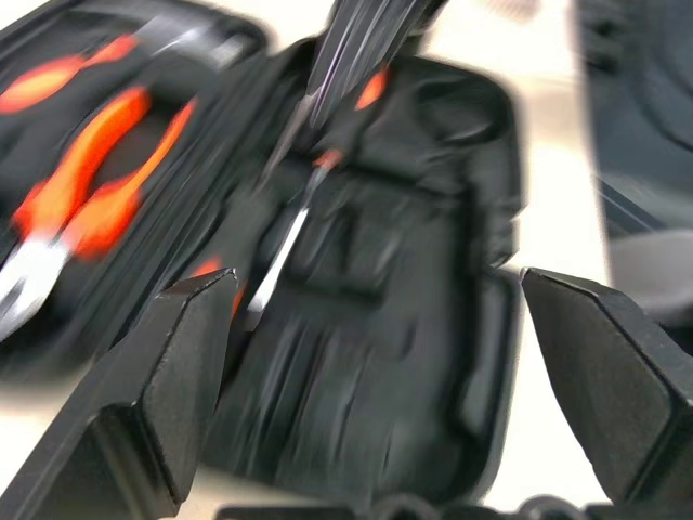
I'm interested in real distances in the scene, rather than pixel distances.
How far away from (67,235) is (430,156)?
164mm

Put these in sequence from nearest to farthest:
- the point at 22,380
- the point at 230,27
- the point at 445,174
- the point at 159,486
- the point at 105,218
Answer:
1. the point at 159,486
2. the point at 22,380
3. the point at 105,218
4. the point at 445,174
5. the point at 230,27

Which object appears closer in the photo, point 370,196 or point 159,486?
point 159,486

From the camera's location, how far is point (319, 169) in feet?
0.662

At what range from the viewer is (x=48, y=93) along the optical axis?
20.2cm

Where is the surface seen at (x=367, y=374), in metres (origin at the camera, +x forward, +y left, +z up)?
(0.162, -0.008, -0.042)

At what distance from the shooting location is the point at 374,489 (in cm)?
13.2

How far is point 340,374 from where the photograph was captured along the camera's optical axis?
5.98 inches

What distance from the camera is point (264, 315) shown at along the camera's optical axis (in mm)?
163

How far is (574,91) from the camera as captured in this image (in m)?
0.303

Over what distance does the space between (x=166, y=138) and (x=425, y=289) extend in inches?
5.40

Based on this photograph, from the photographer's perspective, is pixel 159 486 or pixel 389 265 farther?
pixel 389 265

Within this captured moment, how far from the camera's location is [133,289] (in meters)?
0.152

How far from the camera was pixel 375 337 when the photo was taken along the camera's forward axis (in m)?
0.173

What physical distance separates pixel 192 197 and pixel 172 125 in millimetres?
50

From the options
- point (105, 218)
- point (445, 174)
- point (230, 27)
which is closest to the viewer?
point (105, 218)

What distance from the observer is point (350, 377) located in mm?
155

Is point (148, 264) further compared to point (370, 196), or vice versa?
point (370, 196)

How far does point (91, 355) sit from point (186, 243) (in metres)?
0.052

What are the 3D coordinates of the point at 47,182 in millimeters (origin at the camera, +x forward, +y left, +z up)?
(176, 124, 33)

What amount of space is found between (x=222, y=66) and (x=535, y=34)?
25.7 cm

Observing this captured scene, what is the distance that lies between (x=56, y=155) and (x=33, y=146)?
12mm

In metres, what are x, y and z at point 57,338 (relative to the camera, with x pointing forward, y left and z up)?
(0.142, 0.097, -0.026)
